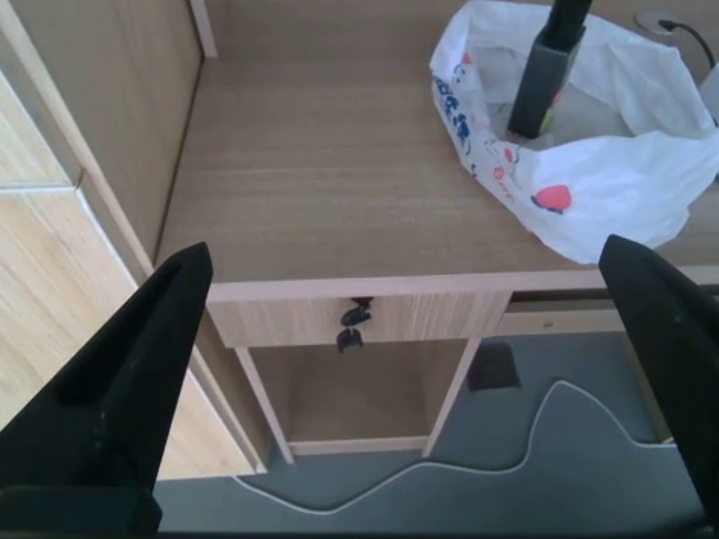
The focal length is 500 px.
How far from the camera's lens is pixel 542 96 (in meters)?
0.499

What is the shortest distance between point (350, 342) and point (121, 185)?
0.246 meters

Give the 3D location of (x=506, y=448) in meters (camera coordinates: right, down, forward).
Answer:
(0.304, 0.372, 1.044)

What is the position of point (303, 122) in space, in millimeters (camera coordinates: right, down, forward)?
(-61, -158, 544)

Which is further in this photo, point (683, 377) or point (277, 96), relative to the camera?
point (277, 96)

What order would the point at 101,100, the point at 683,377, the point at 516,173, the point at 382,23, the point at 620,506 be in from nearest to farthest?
the point at 683,377, the point at 101,100, the point at 516,173, the point at 382,23, the point at 620,506

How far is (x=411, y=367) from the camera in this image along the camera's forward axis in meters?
0.993

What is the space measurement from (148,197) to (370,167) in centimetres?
21.0

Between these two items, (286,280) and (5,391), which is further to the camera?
(5,391)

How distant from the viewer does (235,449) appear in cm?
79.0

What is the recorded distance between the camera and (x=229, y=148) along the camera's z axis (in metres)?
0.520

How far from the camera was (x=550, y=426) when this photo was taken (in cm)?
107.4

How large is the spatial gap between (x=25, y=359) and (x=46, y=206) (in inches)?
9.81

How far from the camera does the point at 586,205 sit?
38.3 cm

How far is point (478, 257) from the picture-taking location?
1.469 feet

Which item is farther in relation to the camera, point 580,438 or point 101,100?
point 580,438

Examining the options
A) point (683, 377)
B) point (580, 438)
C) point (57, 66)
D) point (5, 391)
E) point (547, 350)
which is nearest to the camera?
point (683, 377)

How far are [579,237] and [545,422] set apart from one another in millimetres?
796

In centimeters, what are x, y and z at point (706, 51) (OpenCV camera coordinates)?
(43.7, -27.5, 63.9)

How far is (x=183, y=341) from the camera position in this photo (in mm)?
113

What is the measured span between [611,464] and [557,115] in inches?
31.42

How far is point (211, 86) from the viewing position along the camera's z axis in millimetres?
578

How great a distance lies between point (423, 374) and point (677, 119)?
60.5 centimetres
